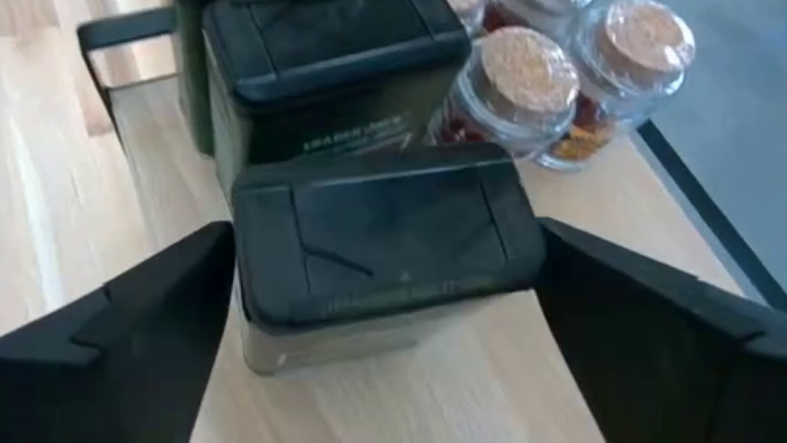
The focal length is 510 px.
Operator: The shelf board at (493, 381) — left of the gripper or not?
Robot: no
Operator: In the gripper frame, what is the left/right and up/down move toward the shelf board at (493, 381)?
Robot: Move the gripper 0.040 meters to the right and 0.067 meters down.
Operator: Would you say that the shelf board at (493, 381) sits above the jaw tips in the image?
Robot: No.
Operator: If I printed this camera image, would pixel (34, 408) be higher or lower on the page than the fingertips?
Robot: Pixel (34, 408) is lower in the camera image.
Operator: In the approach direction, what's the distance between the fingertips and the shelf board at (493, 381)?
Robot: 0.031 meters or so.
